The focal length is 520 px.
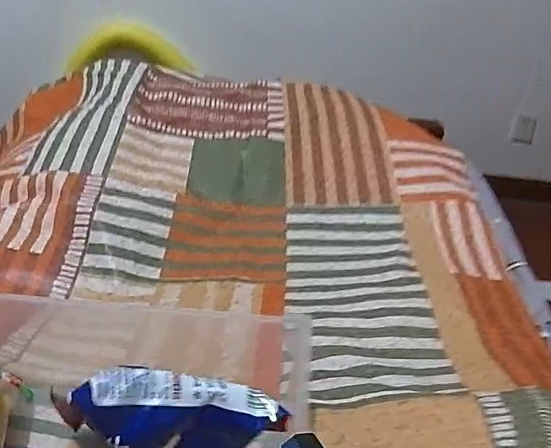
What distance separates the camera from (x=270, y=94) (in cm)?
71.1

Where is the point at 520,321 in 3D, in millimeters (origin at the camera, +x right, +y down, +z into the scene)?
(215, 71, 410)

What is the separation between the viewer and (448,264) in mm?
481

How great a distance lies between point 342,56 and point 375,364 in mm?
1282

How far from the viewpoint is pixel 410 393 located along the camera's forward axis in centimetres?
30.6

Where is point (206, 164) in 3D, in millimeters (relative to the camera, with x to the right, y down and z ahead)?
(-77, -68, 592)

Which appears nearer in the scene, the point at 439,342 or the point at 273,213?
the point at 439,342

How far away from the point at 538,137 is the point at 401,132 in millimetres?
1271

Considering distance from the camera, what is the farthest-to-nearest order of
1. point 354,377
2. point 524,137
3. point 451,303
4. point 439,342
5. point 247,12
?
point 524,137
point 247,12
point 451,303
point 439,342
point 354,377

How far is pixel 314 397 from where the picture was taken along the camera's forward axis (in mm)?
317

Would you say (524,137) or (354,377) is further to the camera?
(524,137)

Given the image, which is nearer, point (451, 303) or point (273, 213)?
point (451, 303)

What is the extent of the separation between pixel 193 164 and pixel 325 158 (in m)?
0.152

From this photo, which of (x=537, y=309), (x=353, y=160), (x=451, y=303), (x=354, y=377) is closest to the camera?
(x=354, y=377)

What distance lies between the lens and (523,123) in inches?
63.11

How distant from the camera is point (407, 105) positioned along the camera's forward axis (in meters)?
1.569

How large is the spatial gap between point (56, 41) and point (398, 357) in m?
1.391

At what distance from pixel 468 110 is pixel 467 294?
1304mm

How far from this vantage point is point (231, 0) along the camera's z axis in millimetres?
1367

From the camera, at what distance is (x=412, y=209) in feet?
1.802

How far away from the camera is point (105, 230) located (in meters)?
0.488

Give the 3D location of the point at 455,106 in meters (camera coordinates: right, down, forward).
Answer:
(0.586, -0.379, 1.572)

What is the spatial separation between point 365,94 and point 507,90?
1.598ft
